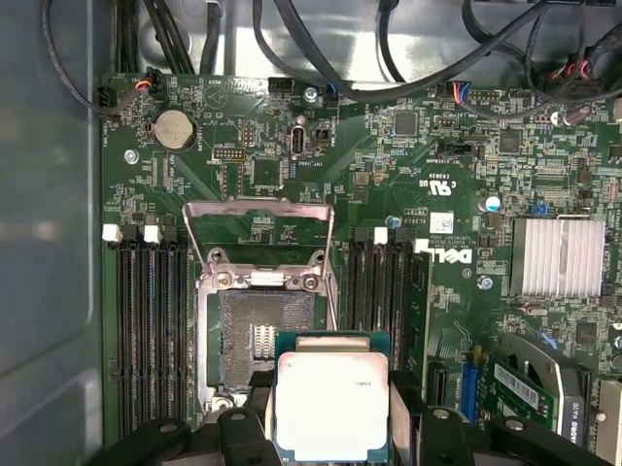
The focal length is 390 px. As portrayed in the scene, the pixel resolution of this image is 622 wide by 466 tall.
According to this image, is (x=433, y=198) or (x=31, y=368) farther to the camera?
(x=433, y=198)

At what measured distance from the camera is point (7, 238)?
146 millimetres

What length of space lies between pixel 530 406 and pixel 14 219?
22.5 centimetres

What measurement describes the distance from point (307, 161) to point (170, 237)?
0.270 ft

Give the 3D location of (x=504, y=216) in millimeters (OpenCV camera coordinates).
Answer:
(109, -12, 215)

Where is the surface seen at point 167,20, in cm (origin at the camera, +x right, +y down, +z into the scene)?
(-8.0, -12.1, 21.2)

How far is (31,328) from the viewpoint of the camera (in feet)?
0.53

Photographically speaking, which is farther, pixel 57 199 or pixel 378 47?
pixel 378 47

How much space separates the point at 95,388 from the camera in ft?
0.70

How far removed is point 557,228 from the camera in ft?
0.67

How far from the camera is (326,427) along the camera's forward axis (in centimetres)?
14.3

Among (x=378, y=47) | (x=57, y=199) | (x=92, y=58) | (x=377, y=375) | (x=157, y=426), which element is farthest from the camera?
(x=378, y=47)

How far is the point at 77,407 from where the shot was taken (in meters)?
0.20

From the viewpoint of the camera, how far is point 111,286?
0.21 meters

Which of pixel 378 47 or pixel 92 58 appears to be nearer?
pixel 92 58

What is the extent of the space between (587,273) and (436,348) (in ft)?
0.30

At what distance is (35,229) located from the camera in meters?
0.16

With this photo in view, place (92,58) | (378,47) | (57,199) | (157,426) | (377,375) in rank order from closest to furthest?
(157,426) → (377,375) → (57,199) → (92,58) → (378,47)

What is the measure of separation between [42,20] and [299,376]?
18.1cm

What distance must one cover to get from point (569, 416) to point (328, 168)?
0.15 metres

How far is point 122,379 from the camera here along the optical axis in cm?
21.4

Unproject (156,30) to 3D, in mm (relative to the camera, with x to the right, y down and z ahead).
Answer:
(-86, -116, 213)

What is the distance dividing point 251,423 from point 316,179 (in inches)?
5.46
